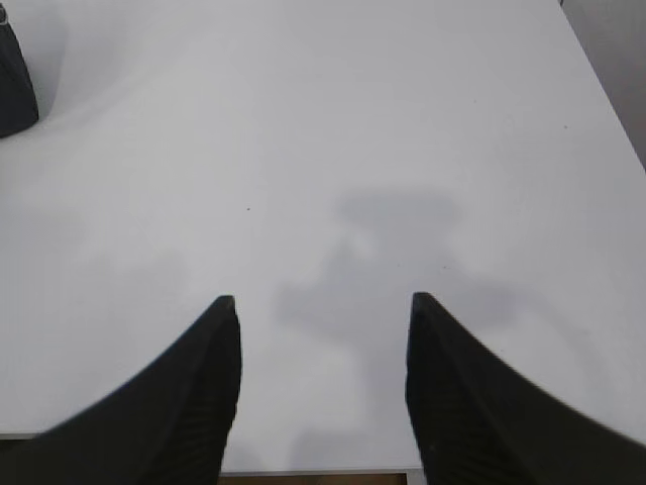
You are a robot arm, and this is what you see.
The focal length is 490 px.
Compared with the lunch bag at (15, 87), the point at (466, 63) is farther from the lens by 71mm.
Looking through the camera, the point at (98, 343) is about 355mm away.
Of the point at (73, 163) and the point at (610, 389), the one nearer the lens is the point at (610, 389).
